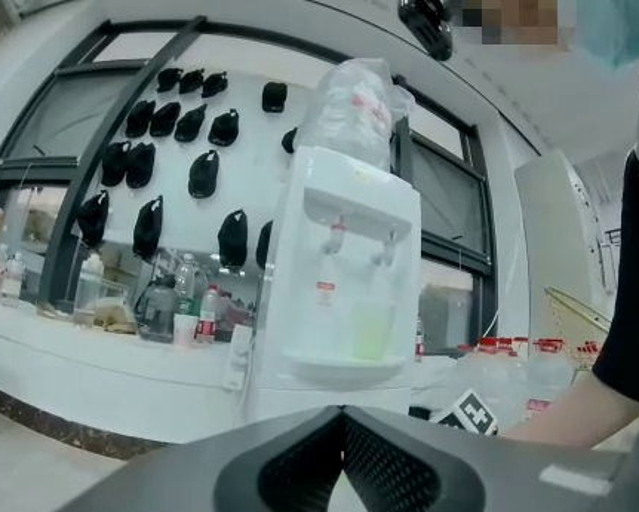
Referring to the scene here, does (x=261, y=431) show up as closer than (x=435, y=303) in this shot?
Yes

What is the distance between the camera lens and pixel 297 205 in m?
0.388

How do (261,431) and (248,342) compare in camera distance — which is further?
(248,342)

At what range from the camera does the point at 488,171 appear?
1.657m

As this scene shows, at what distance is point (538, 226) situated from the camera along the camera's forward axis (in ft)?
3.727

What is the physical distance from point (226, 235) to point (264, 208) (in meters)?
0.254

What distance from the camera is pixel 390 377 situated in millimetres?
359

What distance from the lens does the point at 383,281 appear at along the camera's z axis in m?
0.440

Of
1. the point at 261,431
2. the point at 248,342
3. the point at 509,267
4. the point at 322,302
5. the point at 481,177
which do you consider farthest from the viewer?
the point at 481,177

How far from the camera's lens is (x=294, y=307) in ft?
1.209

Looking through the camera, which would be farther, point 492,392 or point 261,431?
point 492,392

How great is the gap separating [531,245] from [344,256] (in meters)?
1.580

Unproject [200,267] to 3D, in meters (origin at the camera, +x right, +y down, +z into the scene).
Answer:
(-0.533, 0.041, 0.952)

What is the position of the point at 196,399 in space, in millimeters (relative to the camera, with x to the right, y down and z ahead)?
(-359, 391, 509)

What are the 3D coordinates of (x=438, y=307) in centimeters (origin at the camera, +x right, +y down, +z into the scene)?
(77.8, 32.4, 131.1)

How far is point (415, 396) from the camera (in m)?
0.724

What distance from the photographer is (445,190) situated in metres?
1.458

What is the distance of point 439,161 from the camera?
4.991 ft

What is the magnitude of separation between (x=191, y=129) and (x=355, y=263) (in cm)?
118.7

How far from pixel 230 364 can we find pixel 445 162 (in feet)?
6.147

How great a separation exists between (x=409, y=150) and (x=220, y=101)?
3.984ft

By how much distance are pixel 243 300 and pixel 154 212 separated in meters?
0.575

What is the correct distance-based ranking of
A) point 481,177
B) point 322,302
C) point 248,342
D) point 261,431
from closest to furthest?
point 261,431
point 322,302
point 248,342
point 481,177
